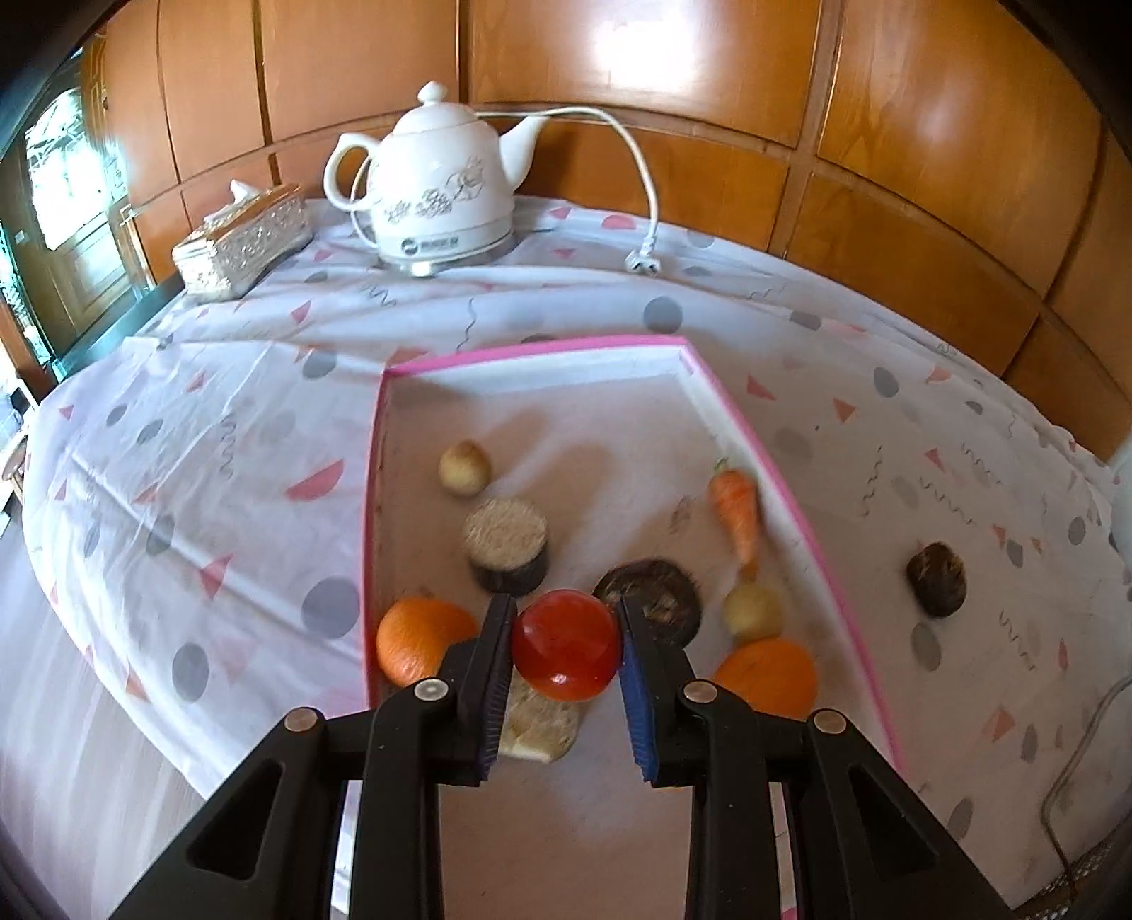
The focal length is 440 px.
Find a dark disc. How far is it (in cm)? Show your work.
Position in the image: (655, 588)
Edge pixels: (614, 567), (701, 623)
Apparent size = sqrt((701 - 614)^2 + (623 - 567)^2) = 103 px
Physical size ≈ 4.0 cm
Distance from the camera = focal length * physical size / apparent size = 440 * 4.0 / 103 = 17.1 cm
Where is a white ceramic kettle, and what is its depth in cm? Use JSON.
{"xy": [439, 192], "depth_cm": 30.7}
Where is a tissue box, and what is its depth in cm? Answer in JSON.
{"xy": [241, 241], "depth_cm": 34.5}
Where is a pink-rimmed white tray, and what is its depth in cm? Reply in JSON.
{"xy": [538, 351], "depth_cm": 25.0}
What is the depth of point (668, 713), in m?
0.074
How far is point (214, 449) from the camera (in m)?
0.231
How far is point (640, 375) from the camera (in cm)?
27.0
